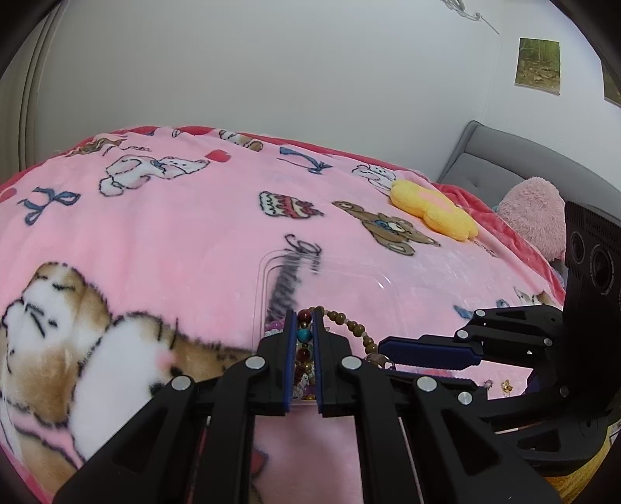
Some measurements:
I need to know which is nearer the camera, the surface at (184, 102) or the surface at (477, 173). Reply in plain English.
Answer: The surface at (184, 102) is closer.
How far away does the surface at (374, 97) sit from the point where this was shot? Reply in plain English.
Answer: Somewhere near 104.7 centimeters.
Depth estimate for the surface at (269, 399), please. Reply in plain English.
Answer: Somewhere near 6.8 centimeters.
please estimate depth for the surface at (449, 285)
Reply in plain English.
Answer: About 34.5 centimeters.
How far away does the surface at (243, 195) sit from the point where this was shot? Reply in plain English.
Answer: Estimated at 38.8 centimeters.
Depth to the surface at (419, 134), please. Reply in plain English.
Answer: Around 120.1 centimeters.
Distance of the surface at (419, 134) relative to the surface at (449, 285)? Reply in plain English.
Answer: About 126.6 centimeters, straight-line.
